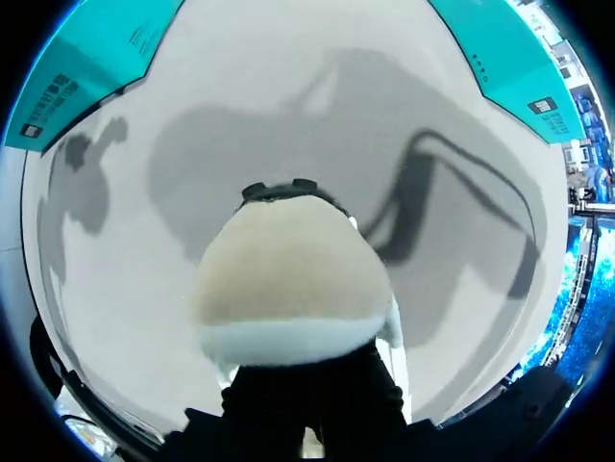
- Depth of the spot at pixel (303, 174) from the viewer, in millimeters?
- Around 143 mm.
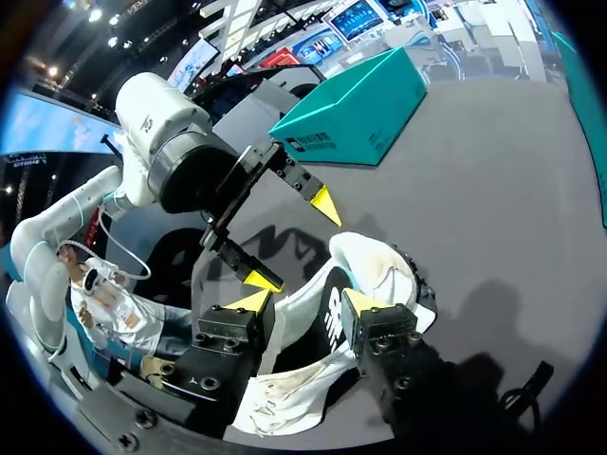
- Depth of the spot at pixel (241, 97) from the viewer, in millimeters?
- Around 2140 mm.
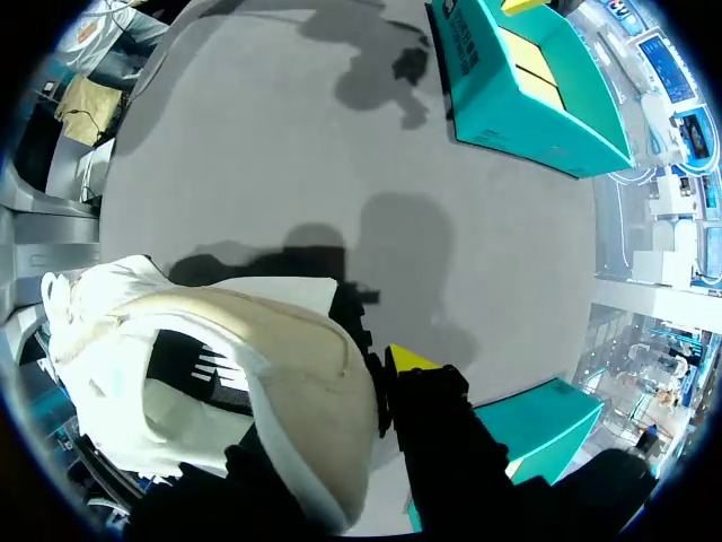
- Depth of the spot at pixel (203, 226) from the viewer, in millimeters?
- Around 255 mm.
